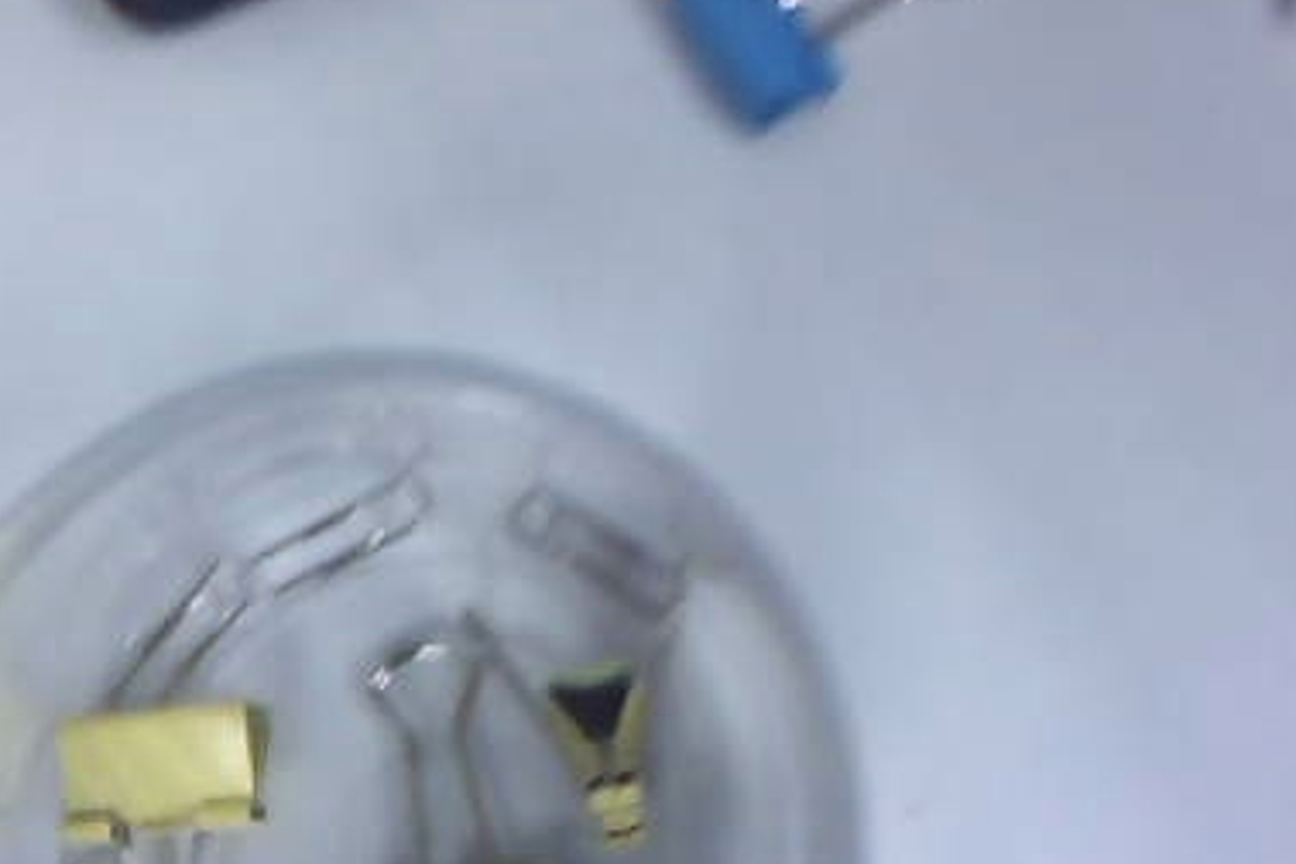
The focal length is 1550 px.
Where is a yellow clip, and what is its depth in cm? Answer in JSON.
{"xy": [186, 762], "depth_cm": 20.3}
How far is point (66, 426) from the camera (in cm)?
22.6
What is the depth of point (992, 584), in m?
0.220
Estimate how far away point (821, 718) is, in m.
0.215
